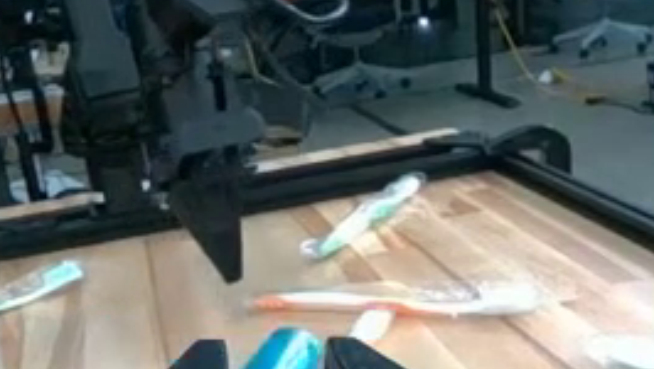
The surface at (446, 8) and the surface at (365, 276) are 448 centimetres apart.
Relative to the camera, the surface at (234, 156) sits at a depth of 51 centimetres.
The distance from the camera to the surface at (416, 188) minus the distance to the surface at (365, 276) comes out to 18 centimetres.
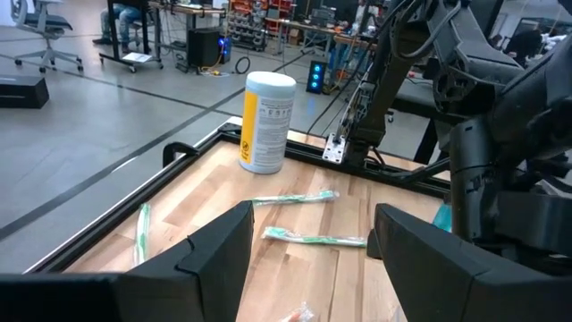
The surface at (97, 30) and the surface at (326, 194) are 576 centimetres apart.
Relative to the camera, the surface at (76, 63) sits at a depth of 366 centimetres.
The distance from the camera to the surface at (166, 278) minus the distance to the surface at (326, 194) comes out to -58 centimetres.
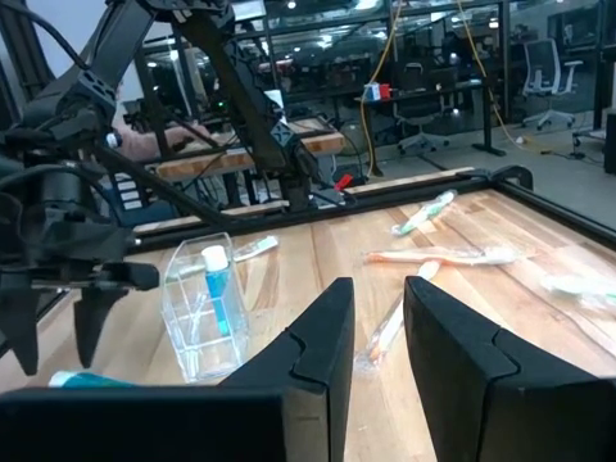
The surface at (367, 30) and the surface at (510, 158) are 188 centimetres apart.
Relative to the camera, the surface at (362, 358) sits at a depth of 38 centimetres.
